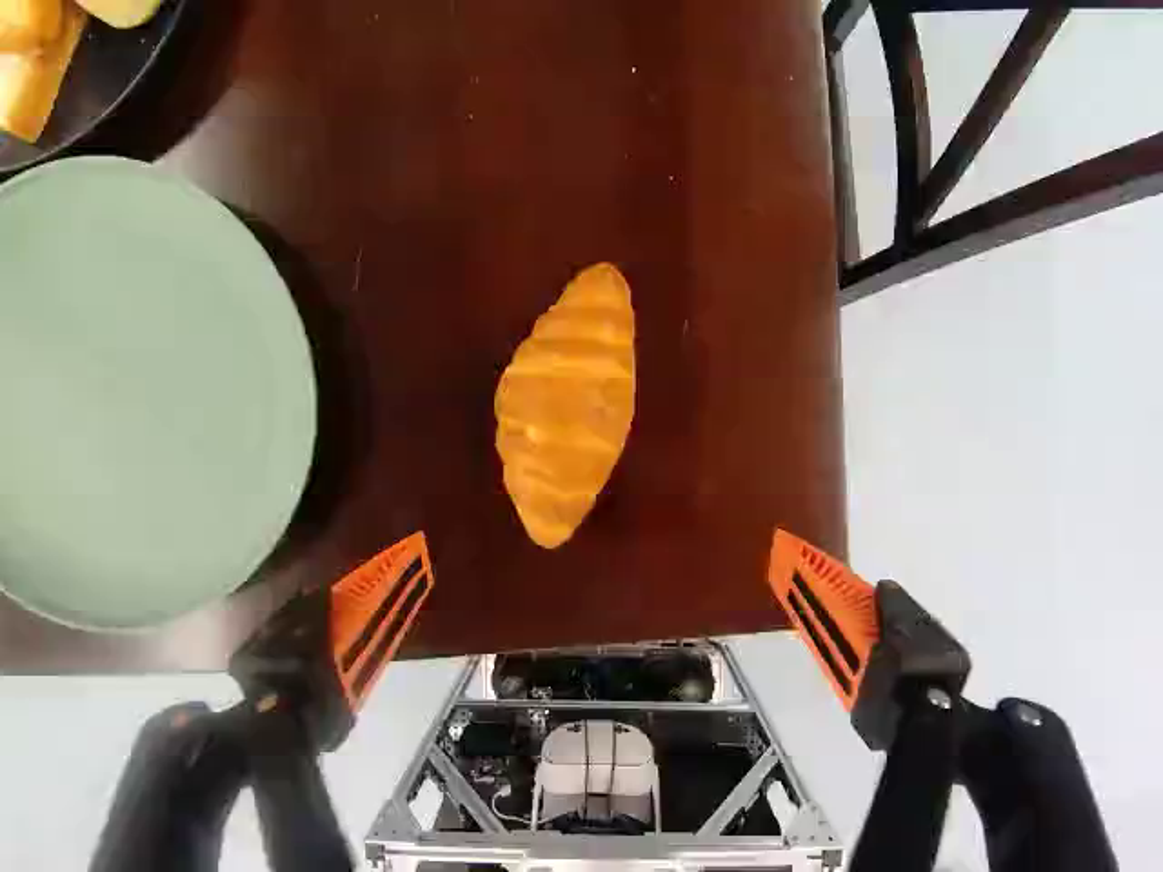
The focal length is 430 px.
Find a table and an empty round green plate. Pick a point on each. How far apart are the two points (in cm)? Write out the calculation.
Table: at (725, 329), depth ≈ 23.1 cm
Empty round green plate: at (146, 389), depth ≈ 22.5 cm
Difference across the image ≈ 31.2 cm
Depth difference = 23.1 − 22.5 = 0.6 cm
Distance = √(difference across the image² + depth difference²) = √(31.2² + 0.6²) = 31.2 cm
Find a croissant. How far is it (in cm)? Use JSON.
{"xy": [566, 406], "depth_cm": 19.4}
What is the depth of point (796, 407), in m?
0.234
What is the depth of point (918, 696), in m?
0.105
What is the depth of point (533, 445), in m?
0.197
